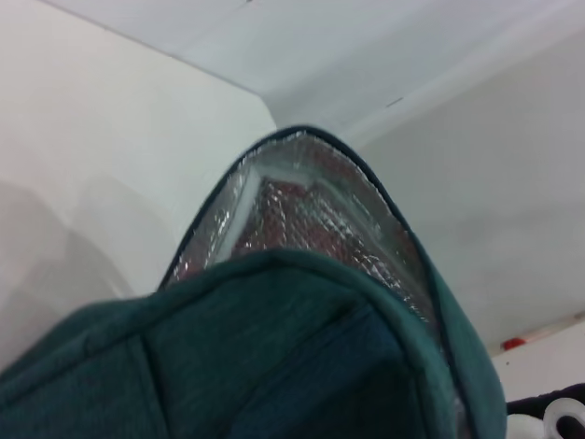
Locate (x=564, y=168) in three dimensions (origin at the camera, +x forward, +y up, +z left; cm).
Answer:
(131.6, 11.6, -62.0)

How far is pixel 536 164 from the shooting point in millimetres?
1325

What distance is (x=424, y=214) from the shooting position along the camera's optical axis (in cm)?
138.7

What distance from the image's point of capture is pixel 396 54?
0.889 m

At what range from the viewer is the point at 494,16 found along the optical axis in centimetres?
91.3

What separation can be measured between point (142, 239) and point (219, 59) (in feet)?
1.016

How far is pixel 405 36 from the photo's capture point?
832 millimetres

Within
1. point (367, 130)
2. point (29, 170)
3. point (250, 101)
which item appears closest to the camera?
point (29, 170)

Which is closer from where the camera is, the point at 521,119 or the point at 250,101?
the point at 250,101

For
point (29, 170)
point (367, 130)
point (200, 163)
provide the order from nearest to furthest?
point (29, 170)
point (200, 163)
point (367, 130)

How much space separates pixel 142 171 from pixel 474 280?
3.622ft

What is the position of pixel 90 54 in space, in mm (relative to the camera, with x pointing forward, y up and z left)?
(466, 135, 165)

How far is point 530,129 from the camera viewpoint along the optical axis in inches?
51.80

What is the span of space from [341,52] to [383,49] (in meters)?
0.086

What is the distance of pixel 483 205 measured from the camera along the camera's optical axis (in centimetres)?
135.9

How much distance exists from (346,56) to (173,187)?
0.418m

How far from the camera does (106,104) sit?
0.457m

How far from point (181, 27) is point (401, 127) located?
2.946 feet

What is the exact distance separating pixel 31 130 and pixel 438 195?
1.136 metres

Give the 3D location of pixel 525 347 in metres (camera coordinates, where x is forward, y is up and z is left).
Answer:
(1.367, -0.305, -0.552)

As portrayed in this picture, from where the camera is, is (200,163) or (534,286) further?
(534,286)

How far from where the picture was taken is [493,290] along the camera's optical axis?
139.1 centimetres

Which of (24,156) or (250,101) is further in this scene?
(250,101)
